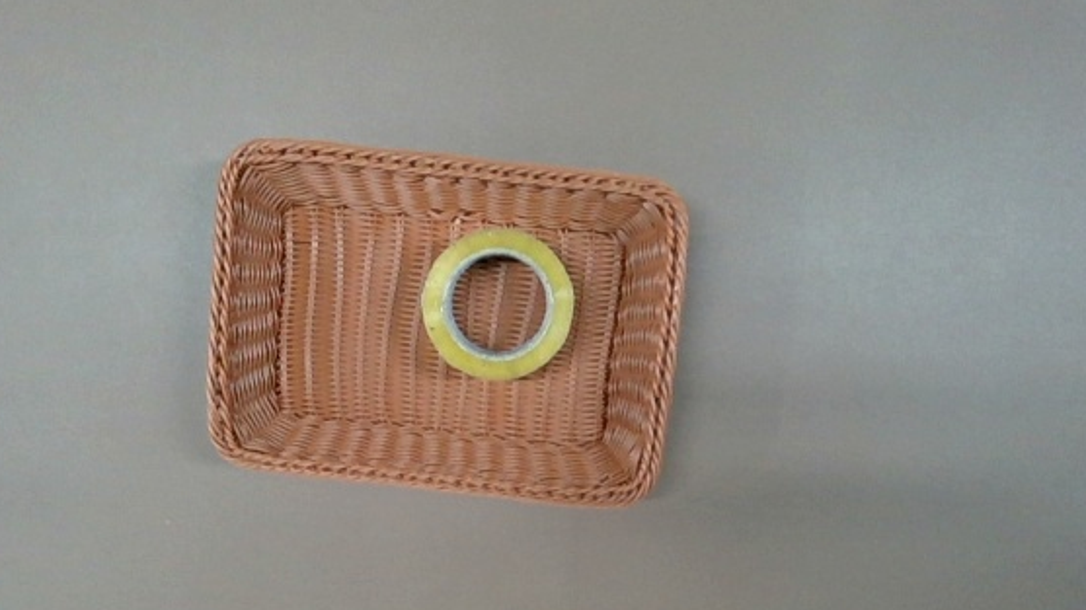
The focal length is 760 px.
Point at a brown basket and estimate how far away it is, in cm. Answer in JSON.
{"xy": [330, 382], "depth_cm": 62.7}
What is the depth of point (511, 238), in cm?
56.8
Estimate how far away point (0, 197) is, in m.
0.616
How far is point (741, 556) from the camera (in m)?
0.640
